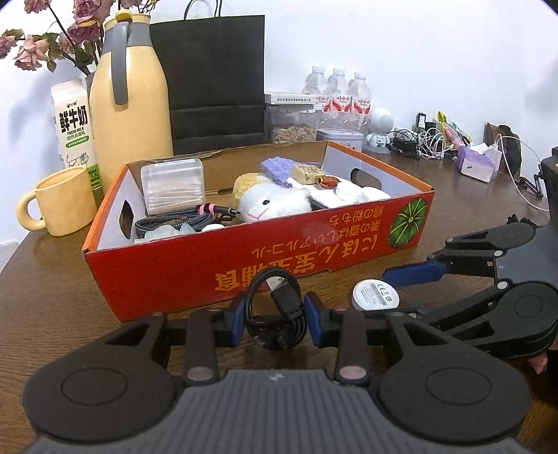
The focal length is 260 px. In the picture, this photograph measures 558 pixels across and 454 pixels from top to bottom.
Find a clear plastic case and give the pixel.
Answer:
(173, 185)

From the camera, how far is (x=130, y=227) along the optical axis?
0.244 m

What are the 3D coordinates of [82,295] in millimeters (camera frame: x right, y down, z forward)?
(-188, 60, 193)

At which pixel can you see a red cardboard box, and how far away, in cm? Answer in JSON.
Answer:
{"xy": [195, 276], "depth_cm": 17.6}

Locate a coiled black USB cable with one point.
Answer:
(279, 314)

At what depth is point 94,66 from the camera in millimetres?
344

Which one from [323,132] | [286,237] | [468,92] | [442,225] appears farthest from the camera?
[468,92]

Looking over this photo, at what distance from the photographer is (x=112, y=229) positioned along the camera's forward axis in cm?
19.2

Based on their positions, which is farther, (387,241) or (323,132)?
(323,132)

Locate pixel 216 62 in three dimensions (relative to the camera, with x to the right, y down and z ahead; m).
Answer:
(-0.121, -0.336, 0.423)

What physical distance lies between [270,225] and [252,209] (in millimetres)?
57

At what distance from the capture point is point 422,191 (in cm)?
25.7

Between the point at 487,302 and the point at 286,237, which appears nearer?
the point at 487,302

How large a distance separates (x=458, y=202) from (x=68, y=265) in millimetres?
616

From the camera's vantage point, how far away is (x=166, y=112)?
14.48 inches

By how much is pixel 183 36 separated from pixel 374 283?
1.759 feet

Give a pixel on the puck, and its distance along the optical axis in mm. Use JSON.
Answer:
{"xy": [375, 295], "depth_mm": 195}

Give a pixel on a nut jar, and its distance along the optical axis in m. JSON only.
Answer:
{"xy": [291, 122], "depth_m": 0.516}

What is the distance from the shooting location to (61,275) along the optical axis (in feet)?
0.701

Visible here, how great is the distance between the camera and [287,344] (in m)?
0.133

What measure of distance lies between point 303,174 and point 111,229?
0.616 feet

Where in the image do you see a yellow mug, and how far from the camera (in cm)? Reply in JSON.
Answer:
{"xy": [59, 201], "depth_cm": 26.0}

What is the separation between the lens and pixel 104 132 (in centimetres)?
30.6
